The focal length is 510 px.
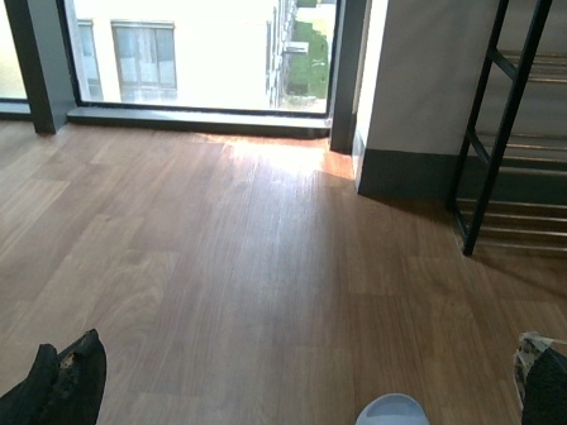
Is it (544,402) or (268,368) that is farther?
(268,368)

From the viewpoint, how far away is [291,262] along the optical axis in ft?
3.111

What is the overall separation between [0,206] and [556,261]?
115.9cm

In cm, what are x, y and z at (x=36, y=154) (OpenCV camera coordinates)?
(-66.4, -15.4, 133.1)

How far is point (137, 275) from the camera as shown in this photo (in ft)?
2.944

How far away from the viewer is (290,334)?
2.580ft

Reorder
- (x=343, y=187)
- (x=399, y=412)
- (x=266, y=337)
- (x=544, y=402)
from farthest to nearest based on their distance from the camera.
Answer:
(x=343, y=187) → (x=266, y=337) → (x=399, y=412) → (x=544, y=402)

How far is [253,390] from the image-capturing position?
27.18 inches

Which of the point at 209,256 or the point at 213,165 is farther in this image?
the point at 213,165

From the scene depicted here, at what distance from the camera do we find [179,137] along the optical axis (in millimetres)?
1463

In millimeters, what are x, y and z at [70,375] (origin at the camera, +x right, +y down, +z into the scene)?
(-36, 27, 81)

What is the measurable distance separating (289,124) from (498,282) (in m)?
0.798

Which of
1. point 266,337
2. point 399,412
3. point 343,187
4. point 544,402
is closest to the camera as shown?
point 544,402

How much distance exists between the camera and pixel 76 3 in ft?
5.107

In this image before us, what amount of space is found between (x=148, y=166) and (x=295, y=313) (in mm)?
655

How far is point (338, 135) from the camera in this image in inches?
55.13

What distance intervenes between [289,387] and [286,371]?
1.15 inches

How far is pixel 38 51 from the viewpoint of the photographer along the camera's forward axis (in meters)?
1.364

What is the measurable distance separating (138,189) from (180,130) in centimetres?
38.1

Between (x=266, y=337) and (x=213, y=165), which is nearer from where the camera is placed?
(x=266, y=337)

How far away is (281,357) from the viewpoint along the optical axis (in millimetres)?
745

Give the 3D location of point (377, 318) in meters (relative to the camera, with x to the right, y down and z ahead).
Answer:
(0.154, 0.173, 0.824)

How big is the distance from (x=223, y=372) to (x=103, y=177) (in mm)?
697
